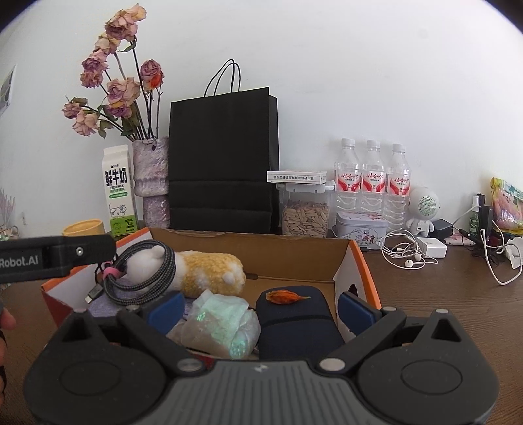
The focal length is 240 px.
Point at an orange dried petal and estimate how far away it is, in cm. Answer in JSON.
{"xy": [284, 297], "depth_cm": 22.3}
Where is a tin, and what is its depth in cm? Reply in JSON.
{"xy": [361, 225], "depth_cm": 45.6}
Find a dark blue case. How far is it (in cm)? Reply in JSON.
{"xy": [294, 321], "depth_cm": 19.8}
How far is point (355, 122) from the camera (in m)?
0.511
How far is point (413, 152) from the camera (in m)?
0.497
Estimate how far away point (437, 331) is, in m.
0.068
